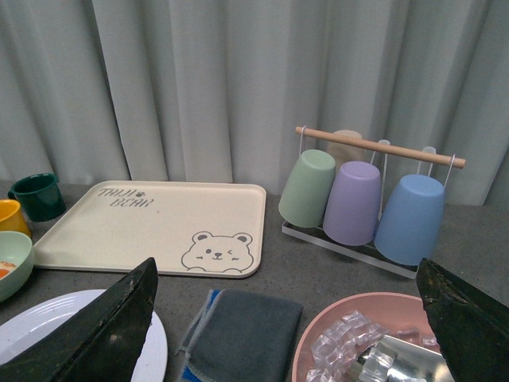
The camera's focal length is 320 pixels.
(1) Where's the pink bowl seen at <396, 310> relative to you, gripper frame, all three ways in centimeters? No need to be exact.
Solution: 14 centimetres to the right, 20 centimetres down, 15 centimetres forward
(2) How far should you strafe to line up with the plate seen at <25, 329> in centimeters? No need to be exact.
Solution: 28 centimetres to the left
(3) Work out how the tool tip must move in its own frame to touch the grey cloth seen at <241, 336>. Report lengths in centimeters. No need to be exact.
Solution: 2 centimetres to the left, 26 centimetres down, 16 centimetres forward
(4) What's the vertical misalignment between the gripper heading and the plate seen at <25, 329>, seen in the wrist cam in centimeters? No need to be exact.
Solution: 26 centimetres down
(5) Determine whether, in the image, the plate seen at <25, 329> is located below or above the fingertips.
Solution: below
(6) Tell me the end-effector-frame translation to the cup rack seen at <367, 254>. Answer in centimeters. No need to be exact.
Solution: 17 centimetres to the right, 26 centimetres down, 31 centimetres forward
